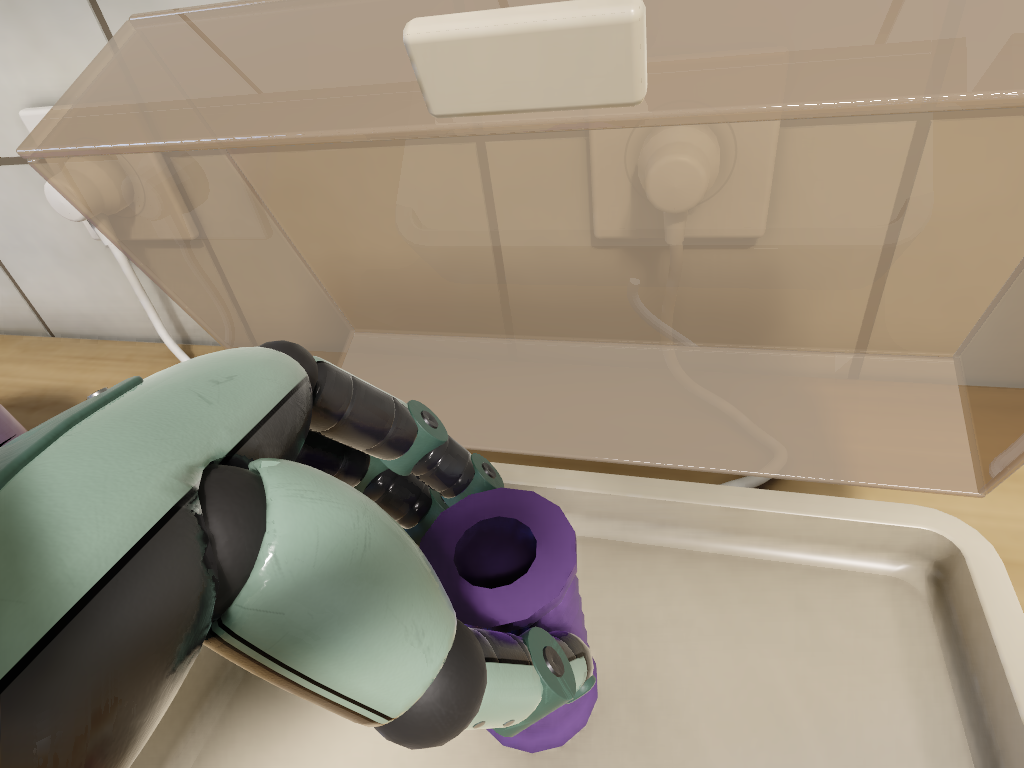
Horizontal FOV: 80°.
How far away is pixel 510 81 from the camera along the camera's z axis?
105mm

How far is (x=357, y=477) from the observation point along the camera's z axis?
15.0 centimetres

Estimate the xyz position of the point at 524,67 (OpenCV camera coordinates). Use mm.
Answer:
(2, -52, 102)

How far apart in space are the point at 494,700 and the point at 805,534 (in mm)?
158

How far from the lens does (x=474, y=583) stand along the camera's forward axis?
14.9 centimetres

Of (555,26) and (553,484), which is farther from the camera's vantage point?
(553,484)

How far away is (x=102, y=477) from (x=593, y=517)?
0.19 m

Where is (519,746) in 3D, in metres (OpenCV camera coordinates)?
(0.002, 0.094, 0.159)

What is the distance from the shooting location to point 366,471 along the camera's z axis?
15.2 cm

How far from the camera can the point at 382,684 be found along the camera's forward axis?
8.0 cm

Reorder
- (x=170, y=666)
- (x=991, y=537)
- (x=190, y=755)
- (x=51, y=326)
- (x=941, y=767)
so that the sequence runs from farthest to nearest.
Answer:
(x=51, y=326) → (x=991, y=537) → (x=190, y=755) → (x=941, y=767) → (x=170, y=666)

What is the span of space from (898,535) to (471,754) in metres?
0.15

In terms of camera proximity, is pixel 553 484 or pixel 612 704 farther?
pixel 553 484

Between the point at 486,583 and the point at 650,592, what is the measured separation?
3.32 inches

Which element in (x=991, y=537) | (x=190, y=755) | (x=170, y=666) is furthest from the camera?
(x=991, y=537)

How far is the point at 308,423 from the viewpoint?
10.4 centimetres

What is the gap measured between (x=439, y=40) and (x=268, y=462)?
0.07m

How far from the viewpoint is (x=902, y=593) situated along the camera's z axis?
203mm

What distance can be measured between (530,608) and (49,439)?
87 mm

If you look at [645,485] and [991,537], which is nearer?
[645,485]

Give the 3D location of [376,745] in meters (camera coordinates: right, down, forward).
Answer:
(-0.041, 0.110, 0.186)

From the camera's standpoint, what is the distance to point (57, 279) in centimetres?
46.5

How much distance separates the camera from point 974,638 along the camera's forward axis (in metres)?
0.18
